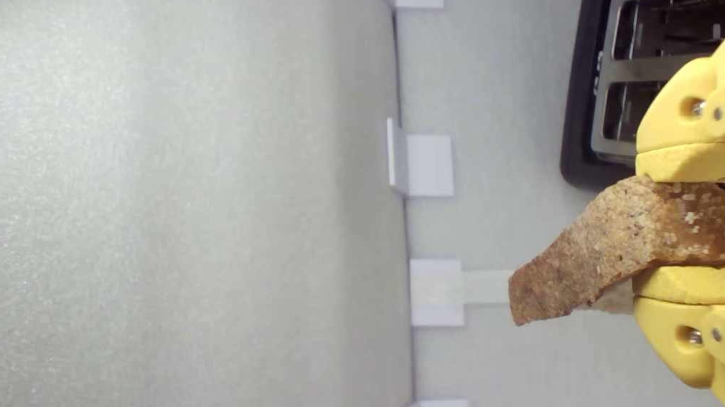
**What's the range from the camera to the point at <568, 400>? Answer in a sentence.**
The point at <568, 400> lies at roughly 60.0 centimetres from the camera.

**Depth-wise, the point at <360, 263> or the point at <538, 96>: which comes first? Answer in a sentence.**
Of the point at <360, 263> and the point at <538, 96>, the shallower in depth is the point at <360, 263>.

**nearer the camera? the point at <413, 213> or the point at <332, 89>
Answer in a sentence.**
Between the point at <413, 213> and the point at <332, 89>, the one more in the foreground is the point at <332, 89>.

